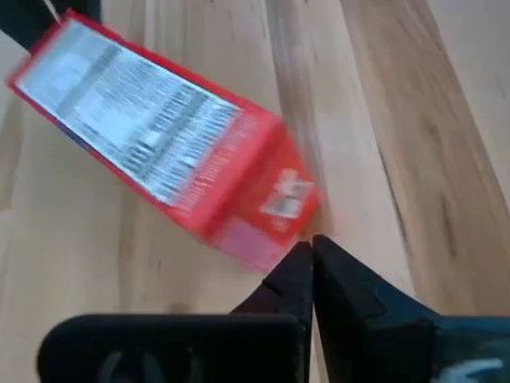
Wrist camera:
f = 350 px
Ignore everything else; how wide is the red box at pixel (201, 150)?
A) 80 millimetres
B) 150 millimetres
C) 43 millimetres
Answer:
C
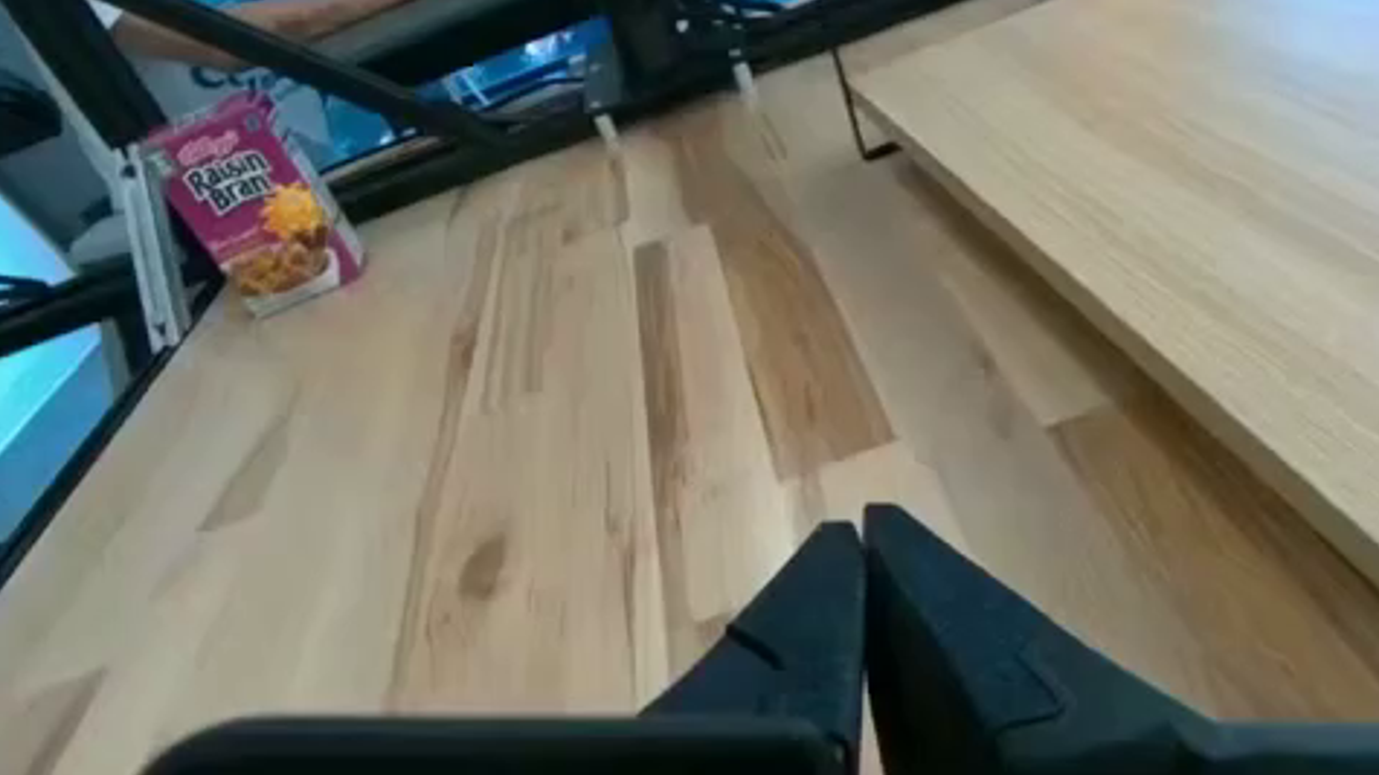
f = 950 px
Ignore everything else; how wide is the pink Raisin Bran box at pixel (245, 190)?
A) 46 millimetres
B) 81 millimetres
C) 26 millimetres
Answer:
B
